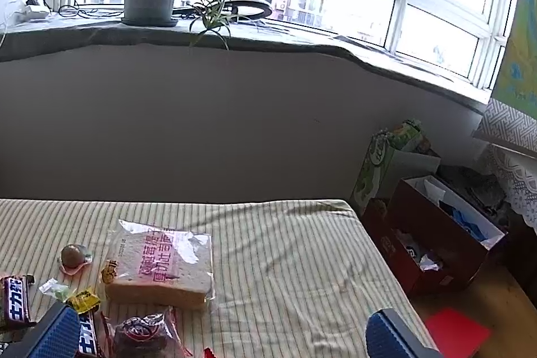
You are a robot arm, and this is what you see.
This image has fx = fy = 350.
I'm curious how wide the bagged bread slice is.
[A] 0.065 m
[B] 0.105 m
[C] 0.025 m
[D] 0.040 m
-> B
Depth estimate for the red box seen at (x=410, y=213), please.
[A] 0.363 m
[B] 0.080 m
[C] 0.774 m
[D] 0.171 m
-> C
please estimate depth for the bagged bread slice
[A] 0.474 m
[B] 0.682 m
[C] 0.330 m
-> C
